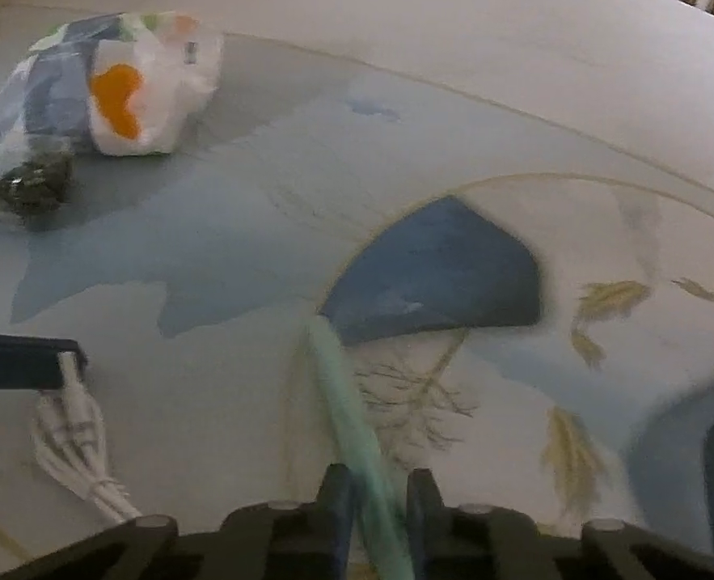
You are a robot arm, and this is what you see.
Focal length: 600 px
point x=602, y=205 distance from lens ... 0.25 m.
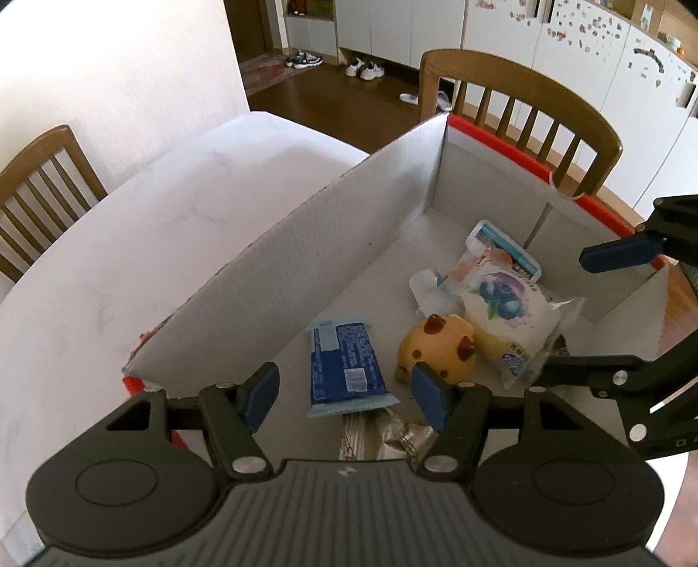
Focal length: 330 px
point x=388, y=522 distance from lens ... 0.04 m.
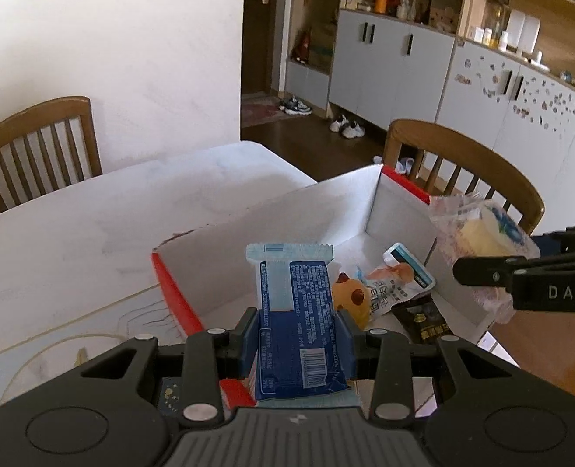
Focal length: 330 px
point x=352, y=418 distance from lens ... 0.06 m.
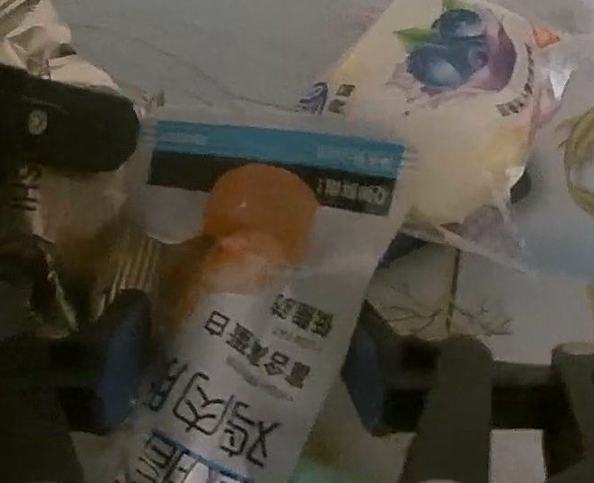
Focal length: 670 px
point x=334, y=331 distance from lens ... 0.12 m.
